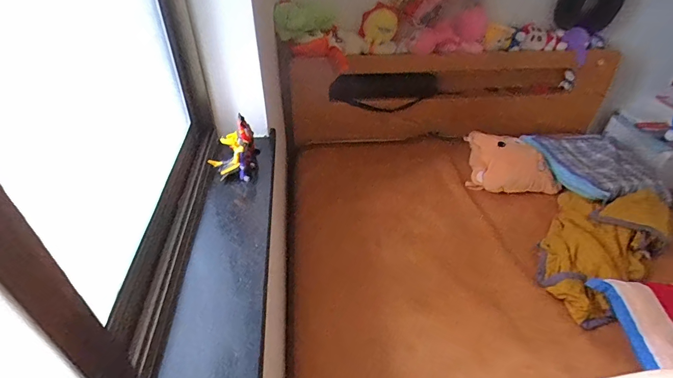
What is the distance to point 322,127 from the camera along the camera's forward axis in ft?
6.16

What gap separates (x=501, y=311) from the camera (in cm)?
111.7

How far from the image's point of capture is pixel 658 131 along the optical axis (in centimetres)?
185.7

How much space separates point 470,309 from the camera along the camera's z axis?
1.12 meters

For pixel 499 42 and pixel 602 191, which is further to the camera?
pixel 499 42

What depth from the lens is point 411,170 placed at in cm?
155.7

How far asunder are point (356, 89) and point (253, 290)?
4.155 ft

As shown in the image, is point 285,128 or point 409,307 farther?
point 285,128

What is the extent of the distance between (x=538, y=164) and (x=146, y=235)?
1458mm

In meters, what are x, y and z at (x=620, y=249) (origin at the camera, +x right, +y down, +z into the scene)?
(0.971, 0.207, 1.276)

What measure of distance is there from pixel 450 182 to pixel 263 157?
2.632 ft

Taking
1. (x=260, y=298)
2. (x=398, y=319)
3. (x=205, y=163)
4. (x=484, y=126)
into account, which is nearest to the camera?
(x=260, y=298)

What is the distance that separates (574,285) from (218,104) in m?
1.17

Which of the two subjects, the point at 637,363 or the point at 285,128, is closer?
the point at 637,363

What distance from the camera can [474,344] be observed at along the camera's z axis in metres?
1.03

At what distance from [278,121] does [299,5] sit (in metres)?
0.53

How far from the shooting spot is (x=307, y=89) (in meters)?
1.75

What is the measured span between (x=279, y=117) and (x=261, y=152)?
0.79m

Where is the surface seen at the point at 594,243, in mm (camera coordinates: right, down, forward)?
(864, 184, 1251)

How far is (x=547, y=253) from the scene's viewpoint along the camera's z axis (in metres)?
1.24

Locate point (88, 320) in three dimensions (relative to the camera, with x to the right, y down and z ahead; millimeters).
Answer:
(-286, 151, 430)

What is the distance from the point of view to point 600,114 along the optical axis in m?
2.19

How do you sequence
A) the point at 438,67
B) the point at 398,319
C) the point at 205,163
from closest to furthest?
the point at 205,163, the point at 398,319, the point at 438,67
